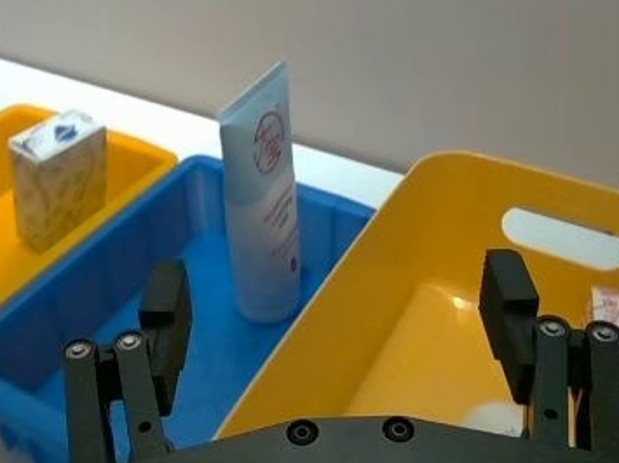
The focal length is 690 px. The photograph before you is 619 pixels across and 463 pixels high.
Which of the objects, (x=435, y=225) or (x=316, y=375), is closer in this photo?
(x=316, y=375)

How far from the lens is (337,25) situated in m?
0.595

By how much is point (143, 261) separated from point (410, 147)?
10.87 inches

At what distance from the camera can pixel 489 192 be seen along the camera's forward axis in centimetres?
45.3

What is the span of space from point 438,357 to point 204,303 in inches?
6.60

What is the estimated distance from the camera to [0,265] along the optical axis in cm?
50.9

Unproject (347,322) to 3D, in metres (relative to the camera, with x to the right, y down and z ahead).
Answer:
(0.021, 0.051, 0.385)

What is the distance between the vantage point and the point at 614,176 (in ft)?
1.865

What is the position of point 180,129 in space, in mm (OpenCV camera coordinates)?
(-133, -105, 702)

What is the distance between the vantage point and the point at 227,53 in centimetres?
66.1

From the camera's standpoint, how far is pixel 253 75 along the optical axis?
26.13 inches

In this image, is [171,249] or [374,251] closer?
[374,251]

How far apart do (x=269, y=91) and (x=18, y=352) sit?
0.681 ft

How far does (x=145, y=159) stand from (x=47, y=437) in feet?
0.849

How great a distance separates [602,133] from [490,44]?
11.6 centimetres

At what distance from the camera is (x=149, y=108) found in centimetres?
72.6

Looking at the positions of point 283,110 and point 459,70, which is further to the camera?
point 459,70

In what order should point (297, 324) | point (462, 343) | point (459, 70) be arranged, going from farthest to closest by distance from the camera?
point (459, 70) → point (462, 343) → point (297, 324)

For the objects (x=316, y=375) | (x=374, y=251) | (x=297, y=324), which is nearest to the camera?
(x=297, y=324)

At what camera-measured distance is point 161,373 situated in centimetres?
15.0

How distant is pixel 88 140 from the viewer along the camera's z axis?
0.478m

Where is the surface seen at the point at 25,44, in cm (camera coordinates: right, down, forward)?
(-32.5, -21.5, 77.1)

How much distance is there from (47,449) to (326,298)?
0.502 ft
